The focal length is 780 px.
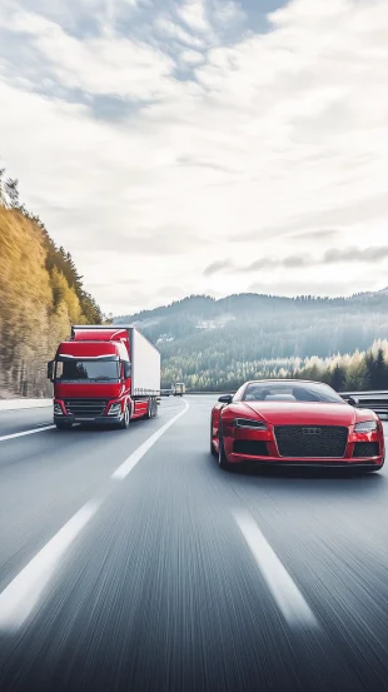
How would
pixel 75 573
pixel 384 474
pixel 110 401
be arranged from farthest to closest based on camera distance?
pixel 110 401 > pixel 384 474 > pixel 75 573

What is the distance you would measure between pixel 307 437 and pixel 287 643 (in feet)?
19.5

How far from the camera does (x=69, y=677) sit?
10.7 feet

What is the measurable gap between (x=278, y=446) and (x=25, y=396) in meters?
67.4

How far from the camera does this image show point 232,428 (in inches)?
402

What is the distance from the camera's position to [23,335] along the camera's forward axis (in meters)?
69.3

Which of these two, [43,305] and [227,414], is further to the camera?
[43,305]

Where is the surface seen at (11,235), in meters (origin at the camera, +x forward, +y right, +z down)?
(63.90, -14.92, -9.03)

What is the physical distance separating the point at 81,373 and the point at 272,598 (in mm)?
17598

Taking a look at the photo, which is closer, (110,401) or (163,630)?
(163,630)

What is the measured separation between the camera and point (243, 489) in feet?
29.9

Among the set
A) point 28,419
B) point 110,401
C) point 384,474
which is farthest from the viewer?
point 28,419

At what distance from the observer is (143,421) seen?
28281mm

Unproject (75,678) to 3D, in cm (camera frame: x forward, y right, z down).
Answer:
(324, -49, 137)

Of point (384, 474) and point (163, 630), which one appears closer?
point (163, 630)

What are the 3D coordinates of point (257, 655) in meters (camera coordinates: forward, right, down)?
(3.53, 0.29, 1.39)

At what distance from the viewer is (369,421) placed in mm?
9833

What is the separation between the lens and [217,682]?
3.20m

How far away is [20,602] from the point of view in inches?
172

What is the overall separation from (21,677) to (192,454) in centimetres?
1050

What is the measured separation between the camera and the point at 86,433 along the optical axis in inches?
801

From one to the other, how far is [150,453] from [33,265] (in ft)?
193

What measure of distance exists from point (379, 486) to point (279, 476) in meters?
1.58
